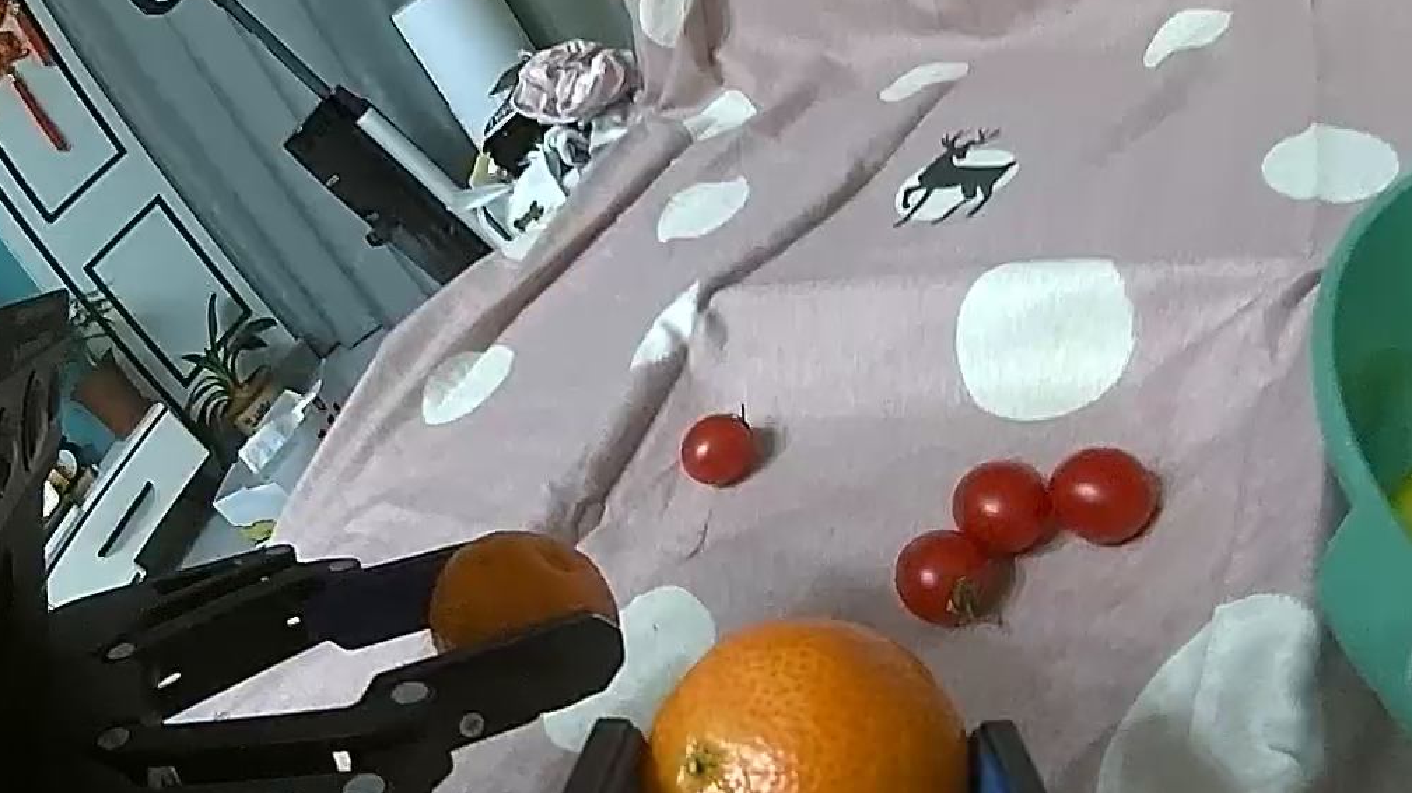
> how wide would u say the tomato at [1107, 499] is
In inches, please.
Looks like 1.2 inches.
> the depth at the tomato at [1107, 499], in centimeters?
It's 23.4 centimeters away.
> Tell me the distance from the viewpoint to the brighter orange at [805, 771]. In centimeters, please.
The camera is 10.2 centimeters from the brighter orange at [805, 771].
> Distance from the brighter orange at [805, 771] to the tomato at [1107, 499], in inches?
Roughly 6.3 inches.
